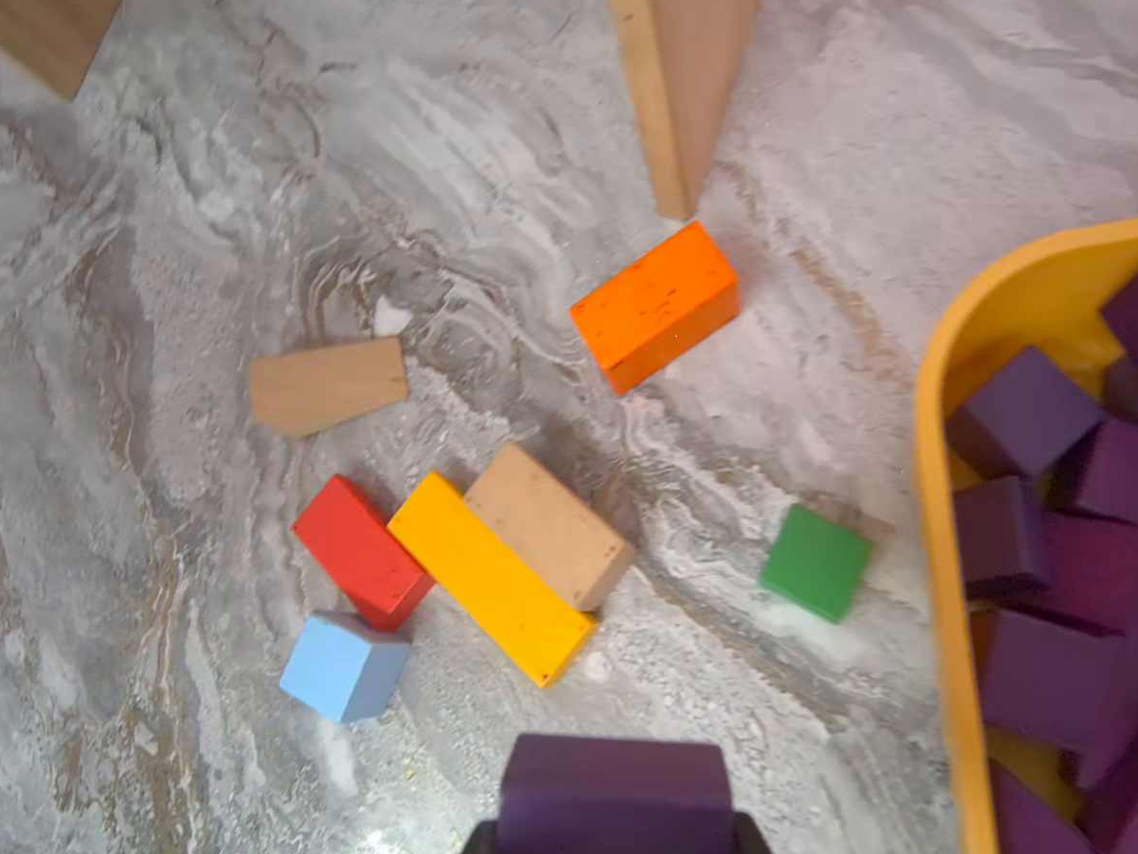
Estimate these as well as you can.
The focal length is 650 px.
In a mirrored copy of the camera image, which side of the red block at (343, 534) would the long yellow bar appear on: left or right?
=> Left.
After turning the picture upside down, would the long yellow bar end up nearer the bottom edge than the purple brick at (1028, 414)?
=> No.
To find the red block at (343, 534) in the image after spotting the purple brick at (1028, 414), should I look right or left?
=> Left.
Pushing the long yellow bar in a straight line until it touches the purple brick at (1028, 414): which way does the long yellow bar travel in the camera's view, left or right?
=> Right.
